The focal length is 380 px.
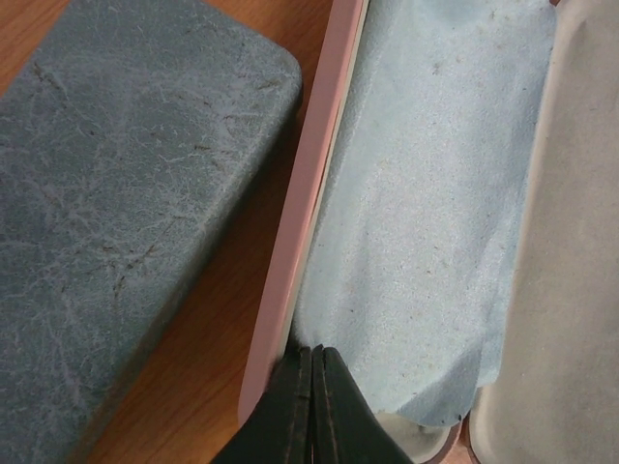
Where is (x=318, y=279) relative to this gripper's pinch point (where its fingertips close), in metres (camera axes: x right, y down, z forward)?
(0.002, -0.023, 0.003)

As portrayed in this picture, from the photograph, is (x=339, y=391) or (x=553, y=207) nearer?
(x=339, y=391)

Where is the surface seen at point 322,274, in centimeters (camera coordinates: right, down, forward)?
(0.4, 1.1, 9.8)

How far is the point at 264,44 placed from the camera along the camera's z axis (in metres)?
0.101

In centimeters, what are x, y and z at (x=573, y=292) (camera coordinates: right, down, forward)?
(8.0, 1.8, 11.3)

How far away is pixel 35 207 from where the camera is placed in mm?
95

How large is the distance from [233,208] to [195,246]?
15 mm

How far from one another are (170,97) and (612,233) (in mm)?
132

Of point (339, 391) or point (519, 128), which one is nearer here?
point (339, 391)

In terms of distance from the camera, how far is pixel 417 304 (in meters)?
0.106

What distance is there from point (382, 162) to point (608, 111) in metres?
0.074

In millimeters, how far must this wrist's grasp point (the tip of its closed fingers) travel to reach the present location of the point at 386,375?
22

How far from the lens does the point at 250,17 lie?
0.136 metres

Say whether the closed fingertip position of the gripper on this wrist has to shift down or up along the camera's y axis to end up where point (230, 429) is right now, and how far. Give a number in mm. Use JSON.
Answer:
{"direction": "down", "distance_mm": 29}

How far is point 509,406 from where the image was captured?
0.364 feet

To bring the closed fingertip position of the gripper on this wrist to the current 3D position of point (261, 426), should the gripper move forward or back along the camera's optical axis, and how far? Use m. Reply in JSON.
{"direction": "back", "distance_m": 0.037}

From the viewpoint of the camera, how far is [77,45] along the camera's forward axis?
99mm

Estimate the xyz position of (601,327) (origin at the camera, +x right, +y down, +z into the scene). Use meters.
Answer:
(0.086, 0.027, 0.109)

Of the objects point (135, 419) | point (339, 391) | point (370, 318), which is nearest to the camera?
point (339, 391)

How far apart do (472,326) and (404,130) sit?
60mm

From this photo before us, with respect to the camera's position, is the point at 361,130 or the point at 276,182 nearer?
the point at 361,130

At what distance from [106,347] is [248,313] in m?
0.045

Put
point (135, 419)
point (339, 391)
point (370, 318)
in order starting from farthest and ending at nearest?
point (135, 419) > point (370, 318) > point (339, 391)

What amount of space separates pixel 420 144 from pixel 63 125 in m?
0.097

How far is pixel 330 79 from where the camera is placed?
88mm

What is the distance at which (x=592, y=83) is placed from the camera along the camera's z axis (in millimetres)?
118

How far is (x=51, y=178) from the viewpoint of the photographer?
9.6 cm
